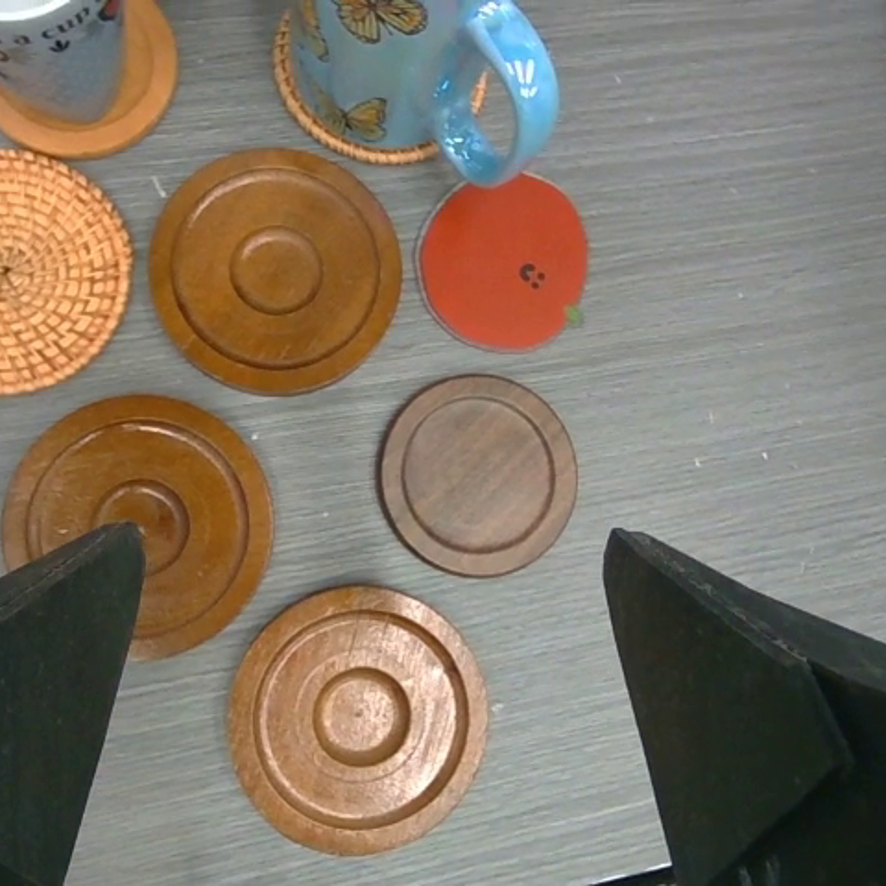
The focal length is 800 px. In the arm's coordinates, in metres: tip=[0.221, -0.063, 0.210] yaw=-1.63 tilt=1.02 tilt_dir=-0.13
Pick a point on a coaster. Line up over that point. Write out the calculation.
Coaster: pixel (360, 700)
Spot straight below the gripper: (320, 552)
Error right in the picture ≈ 0.018 m
Error up in the picture ≈ -0.062 m
Picture right, in the arm's axes = (cos(yaw), sin(yaw)) = (cos(-1.63), sin(-1.63)) = (-0.059, -0.998)
Picture up, in the arm's axes = (-sin(yaw), cos(yaw)) = (0.998, -0.059)
Move = error right × picture right + error up × picture up = 0.018 × (-0.059, -0.998) + (-0.062) × (0.998, -0.059) = (-0.063, -0.014) m
Target = tip + move = (0.221, -0.063) + (-0.063, -0.014) = (0.158, -0.077) m
Length of the move = √((-0.063)² + (-0.014)²) = 0.065 m
Lined up before moving (within 0.02 m)? 0.065 ≥ 0.02, so no
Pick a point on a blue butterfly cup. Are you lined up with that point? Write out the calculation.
Blue butterfly cup: pixel (388, 56)
Spot straight below the gripper: (320, 552)
Error right in the picture ≈ 0.018 m
Error up in the picture ≈ 0.177 m
Picture right, in the arm's axes = (cos(yaw), sin(yaw)) = (cos(-1.63), sin(-1.63)) = (-0.059, -0.998)
Picture up, in the arm's axes = (-sin(yaw), cos(yaw)) = (0.998, -0.059)
Move = error right × picture right + error up × picture up = 0.018 × (-0.059, -0.998) + 0.177 × (0.998, -0.059) = (0.176, -0.028) m
Target = tip + move = (0.221, -0.063) + (0.176, -0.028) = (0.397, -0.091) m
Length of the move = √(0.176² + (-0.028)²) = 0.178 m
Lined up (within 0.02 m)? 0.178 ≥ 0.02, so no
